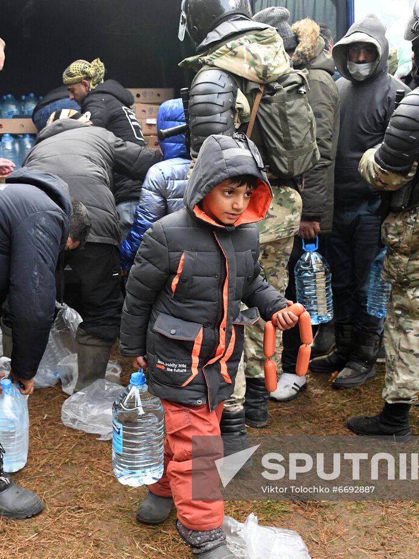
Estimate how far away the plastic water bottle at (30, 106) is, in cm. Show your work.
Opposite edges: (29, 93), (29, 117)
Actual size ≈ 28.5 cm
Apparent size = 117 - 93 = 24 px
Focal length ≈ 630 px
Distance from the camera = focal length · actual size / apparent size = 630 · 28.5 / 24 = 748.1 cm
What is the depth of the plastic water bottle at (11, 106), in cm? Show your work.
Opposite edges: (10, 94), (10, 118)
Actual size ≈ 28.1 cm
Apparent size = 118 - 94 = 24 px
Distance from the camera = focal length · actual size / apparent size = 630 · 28.1 / 24 = 737.6 cm
